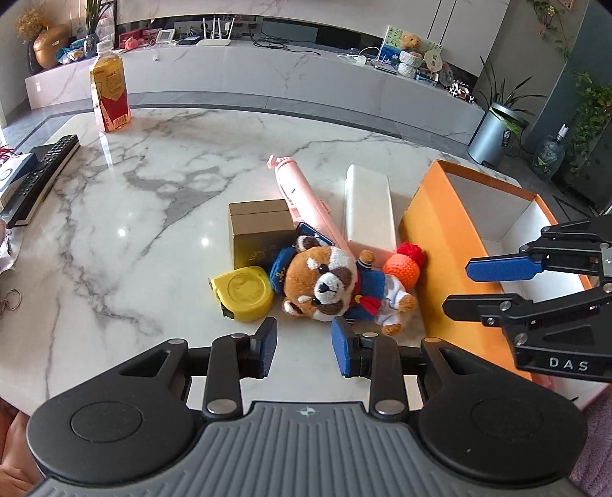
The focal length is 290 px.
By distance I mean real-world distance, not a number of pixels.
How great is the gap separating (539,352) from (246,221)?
0.24 m

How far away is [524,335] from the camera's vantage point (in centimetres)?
10.1

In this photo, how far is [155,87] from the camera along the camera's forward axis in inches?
53.61

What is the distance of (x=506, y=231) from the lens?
0.38 metres

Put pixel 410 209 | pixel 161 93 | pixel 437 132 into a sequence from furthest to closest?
pixel 437 132 → pixel 161 93 → pixel 410 209

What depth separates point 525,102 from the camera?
1.44m

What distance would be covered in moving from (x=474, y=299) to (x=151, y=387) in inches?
6.46

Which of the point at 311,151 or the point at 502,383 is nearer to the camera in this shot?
the point at 502,383

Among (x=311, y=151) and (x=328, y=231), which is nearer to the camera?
(x=328, y=231)

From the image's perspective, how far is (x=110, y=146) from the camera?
37.8cm

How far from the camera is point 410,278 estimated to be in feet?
0.91

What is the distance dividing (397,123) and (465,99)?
53.0cm

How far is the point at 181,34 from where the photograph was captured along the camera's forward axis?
1.27 metres

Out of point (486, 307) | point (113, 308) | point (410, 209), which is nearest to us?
point (486, 307)

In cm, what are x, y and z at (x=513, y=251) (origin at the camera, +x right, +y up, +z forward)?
(33.2, 0.4, 37.1)

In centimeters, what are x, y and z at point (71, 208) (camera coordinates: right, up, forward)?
(-32.2, 6.3, 28.7)

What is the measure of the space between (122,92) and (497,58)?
219.7 centimetres

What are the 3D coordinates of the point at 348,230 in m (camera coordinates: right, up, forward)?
(0.046, 0.027, 0.310)

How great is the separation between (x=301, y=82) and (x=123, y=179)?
1.42 metres

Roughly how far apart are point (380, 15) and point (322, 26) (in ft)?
1.23

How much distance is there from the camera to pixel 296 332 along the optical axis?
25.5 centimetres

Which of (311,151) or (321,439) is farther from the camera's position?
(311,151)

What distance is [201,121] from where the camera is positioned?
0.46 meters
